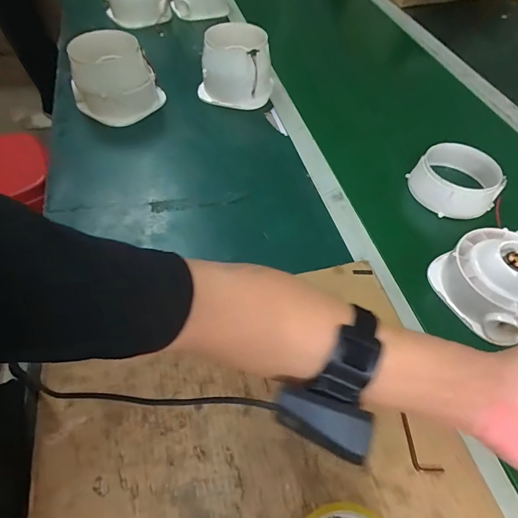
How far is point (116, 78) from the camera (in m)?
0.639
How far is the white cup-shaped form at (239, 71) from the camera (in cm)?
71.0
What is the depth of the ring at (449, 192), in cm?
57.8
